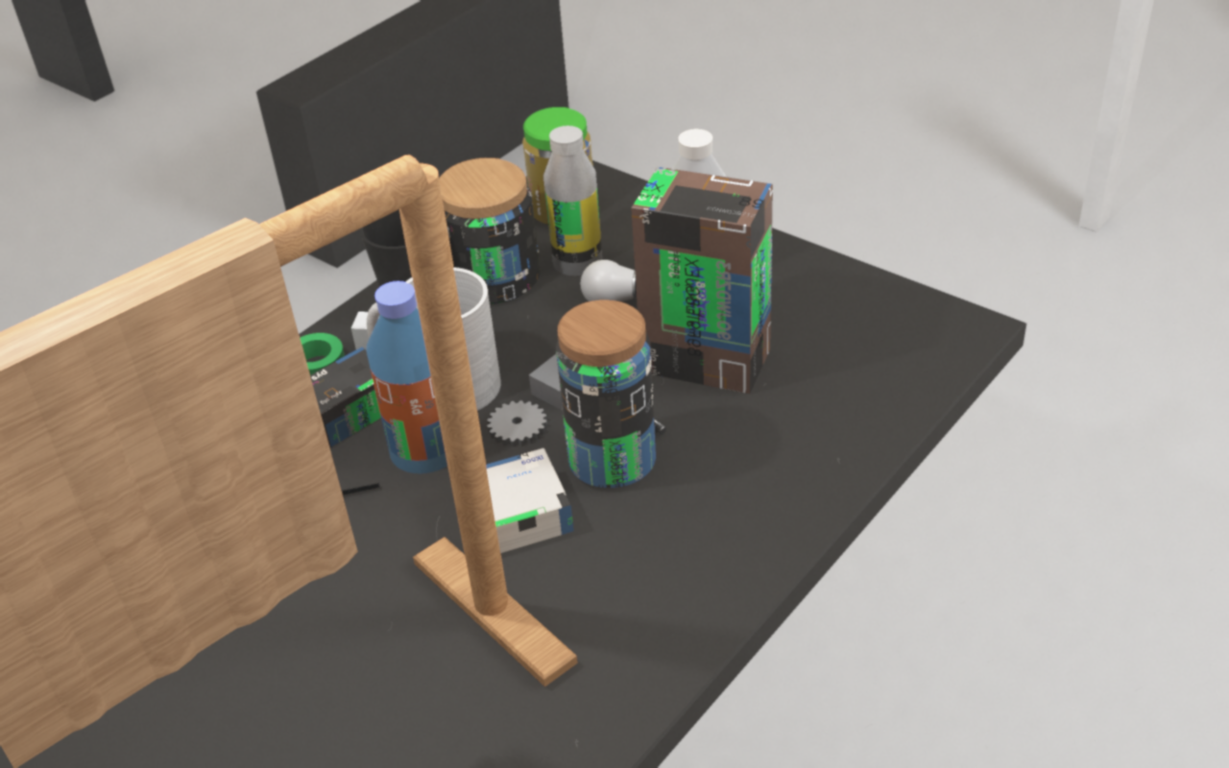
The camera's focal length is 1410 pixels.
distance from camera to the jar at (607,393)?
A. 106 cm
B. 159 cm
=> A.
What's the z-distance of the bulb at (608,282) from the camera?
A. 267 cm
B. 62 cm
C. 129 cm
=> C.
The box at (527,500) vs the bottle at (571,204): is the first one nearer the camera?
A. No
B. Yes
=> B.
From the camera's point of view, is pixel (315,312) or pixel (493,490) farther away?
A. pixel (493,490)
B. pixel (315,312)
=> B.
Is pixel (518,495) more distant from the camera than 200 cm?
A. No
B. Yes
=> A.
is pixel (478,285) behind pixel (402,108) depth-wise
A. No
B. Yes
=> A.
distance from the jar at (607,393) to the box at (527,500)?
A. 6 cm
B. 11 cm
=> B.
Which lies at a shorter distance from the camera: pixel (1121,423) or pixel (689,340)?
A. pixel (1121,423)
B. pixel (689,340)
=> B.
